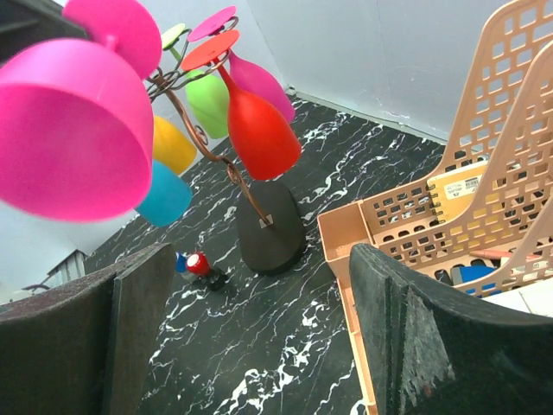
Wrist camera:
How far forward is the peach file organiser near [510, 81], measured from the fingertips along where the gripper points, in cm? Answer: 25.5 cm
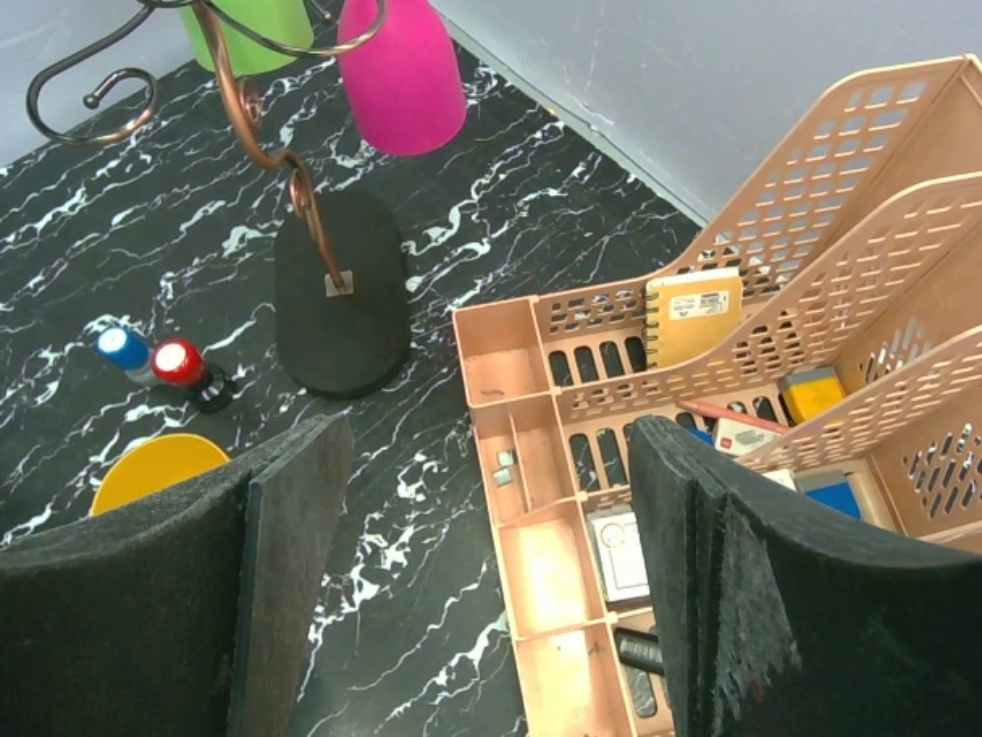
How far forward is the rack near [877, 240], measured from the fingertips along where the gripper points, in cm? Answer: 19.6 cm
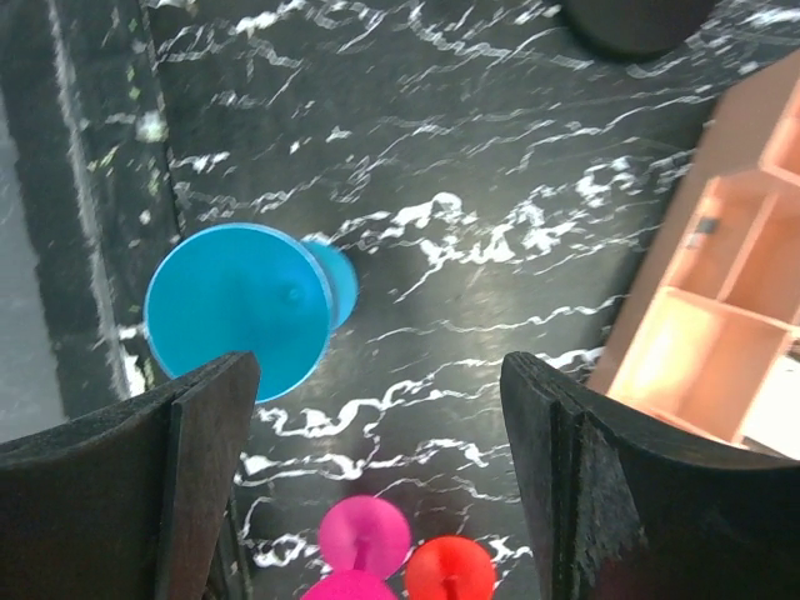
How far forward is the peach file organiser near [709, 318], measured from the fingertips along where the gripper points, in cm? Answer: 13.2 cm
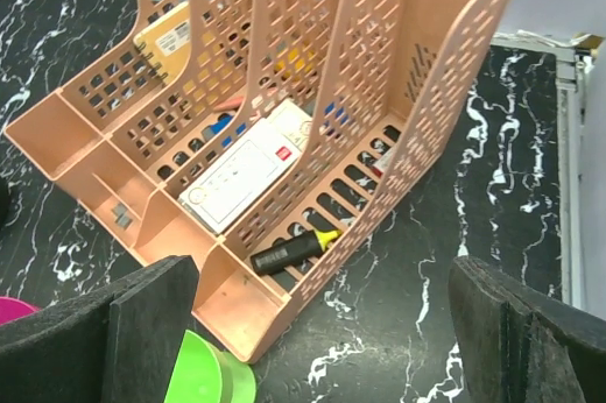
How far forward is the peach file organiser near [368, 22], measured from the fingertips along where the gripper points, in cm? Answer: 26.6 cm
